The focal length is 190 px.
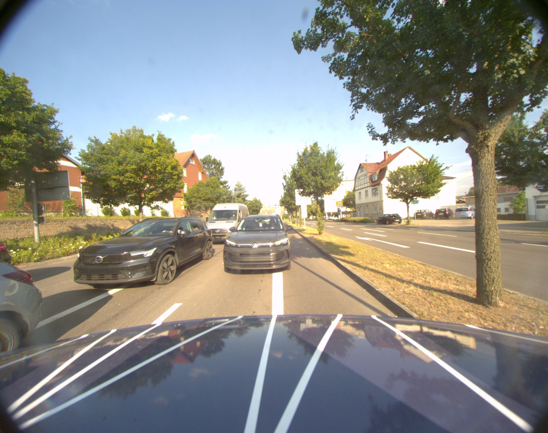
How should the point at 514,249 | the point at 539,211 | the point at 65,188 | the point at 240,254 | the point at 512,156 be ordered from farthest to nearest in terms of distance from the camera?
the point at 539,211, the point at 512,156, the point at 65,188, the point at 514,249, the point at 240,254

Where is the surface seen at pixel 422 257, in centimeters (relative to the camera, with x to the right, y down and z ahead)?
(547, 142, 712)

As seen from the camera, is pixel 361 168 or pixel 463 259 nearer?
pixel 463 259

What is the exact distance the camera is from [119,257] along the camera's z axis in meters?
3.84

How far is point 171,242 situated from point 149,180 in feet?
43.7

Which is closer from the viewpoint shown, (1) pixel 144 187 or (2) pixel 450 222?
(1) pixel 144 187

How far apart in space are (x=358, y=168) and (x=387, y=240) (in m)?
32.6

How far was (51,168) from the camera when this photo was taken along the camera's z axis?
28.5 ft

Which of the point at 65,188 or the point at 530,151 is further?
the point at 530,151

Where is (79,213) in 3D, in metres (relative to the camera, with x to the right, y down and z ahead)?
(-20.88, -0.60, 20.51)

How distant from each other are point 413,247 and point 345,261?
5.00 meters

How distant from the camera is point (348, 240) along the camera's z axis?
12272 millimetres

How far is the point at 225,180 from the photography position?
43449mm

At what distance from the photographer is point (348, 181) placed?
74597 millimetres

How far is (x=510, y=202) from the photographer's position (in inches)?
1567

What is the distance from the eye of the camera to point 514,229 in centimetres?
1429

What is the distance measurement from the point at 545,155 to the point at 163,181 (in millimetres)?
24223

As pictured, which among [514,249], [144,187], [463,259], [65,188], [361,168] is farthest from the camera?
[361,168]

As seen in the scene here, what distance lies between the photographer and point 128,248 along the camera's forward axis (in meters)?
4.34

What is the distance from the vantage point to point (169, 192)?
54.4 feet

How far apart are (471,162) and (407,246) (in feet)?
26.9

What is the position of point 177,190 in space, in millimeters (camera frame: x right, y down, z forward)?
(-8168, -2342, 16037)

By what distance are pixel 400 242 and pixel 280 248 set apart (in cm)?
896
